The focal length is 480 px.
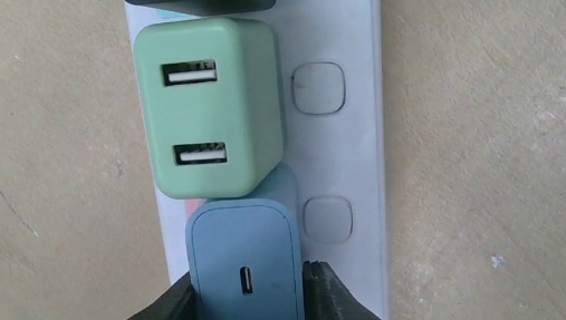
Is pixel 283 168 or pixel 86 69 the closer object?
pixel 283 168

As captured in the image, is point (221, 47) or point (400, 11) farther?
point (400, 11)

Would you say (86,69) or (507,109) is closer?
(507,109)

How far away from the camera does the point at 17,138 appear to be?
0.205 metres

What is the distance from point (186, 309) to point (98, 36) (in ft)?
0.400

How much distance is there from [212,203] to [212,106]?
25 mm

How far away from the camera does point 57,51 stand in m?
0.192

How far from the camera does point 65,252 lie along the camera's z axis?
214mm

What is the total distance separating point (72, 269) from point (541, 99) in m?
0.204

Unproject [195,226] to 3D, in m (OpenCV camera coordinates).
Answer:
(-0.022, 0.017, 0.123)

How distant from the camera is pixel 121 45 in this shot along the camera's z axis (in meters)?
0.186

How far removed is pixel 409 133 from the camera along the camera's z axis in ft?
0.570

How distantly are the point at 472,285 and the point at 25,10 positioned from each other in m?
0.205

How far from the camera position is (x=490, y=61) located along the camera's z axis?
0.163 meters

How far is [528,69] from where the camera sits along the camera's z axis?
0.162 meters

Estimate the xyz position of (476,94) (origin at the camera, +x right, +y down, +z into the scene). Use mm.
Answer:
(67, -23, 166)

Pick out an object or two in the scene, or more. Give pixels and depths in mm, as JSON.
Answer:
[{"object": "grey plug", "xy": [243, 253], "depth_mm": 123}, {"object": "power strip", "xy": [355, 141], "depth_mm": 157}]

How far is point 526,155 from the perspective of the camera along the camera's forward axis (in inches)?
6.61
